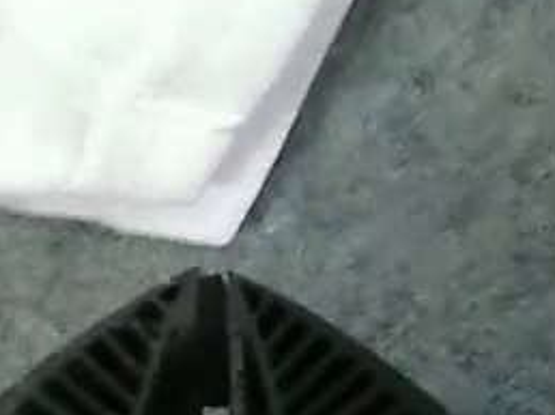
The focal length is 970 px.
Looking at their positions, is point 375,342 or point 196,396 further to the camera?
point 375,342

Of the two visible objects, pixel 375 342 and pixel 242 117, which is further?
pixel 375 342

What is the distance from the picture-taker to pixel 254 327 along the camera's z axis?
0.389 ft

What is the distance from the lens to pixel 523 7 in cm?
15.2

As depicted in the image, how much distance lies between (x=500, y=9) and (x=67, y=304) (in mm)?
88

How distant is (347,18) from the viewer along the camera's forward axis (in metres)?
0.15

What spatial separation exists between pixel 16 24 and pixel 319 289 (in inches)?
2.66

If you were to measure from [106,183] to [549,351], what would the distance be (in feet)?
0.28

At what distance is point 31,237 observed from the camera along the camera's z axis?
6.52 inches

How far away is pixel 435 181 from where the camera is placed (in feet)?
0.54

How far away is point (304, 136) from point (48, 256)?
0.05 m

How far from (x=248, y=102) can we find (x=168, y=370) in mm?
50

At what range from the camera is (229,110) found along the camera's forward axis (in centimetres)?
14.8

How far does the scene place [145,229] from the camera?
0.16 m

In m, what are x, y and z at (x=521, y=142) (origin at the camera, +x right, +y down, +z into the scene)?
(0.041, -0.011, 0.162)

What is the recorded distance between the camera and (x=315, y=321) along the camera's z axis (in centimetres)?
11.9

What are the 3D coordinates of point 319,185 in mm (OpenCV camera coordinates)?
(7, -4, 164)

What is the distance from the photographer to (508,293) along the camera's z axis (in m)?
0.17

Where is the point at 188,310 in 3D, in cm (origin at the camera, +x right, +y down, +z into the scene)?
(-1.1, 1.3, 12.2)

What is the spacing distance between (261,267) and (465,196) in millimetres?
37
